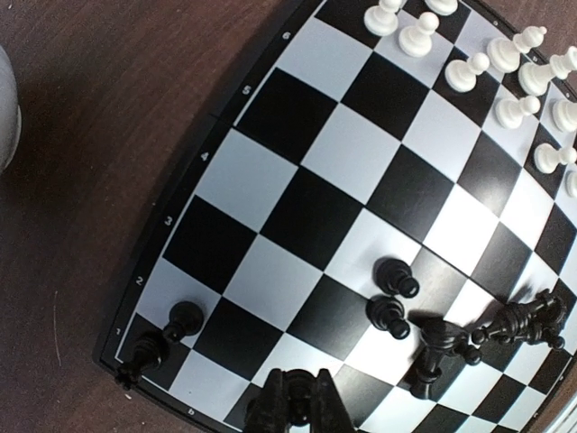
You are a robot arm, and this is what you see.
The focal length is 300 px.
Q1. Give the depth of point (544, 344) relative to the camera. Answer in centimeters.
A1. 13.4 centimeters.

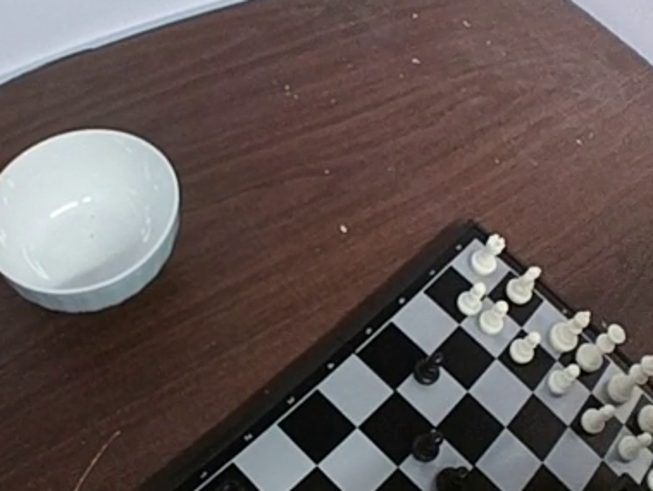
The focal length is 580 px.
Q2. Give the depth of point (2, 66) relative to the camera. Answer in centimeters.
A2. 46.7 centimeters.

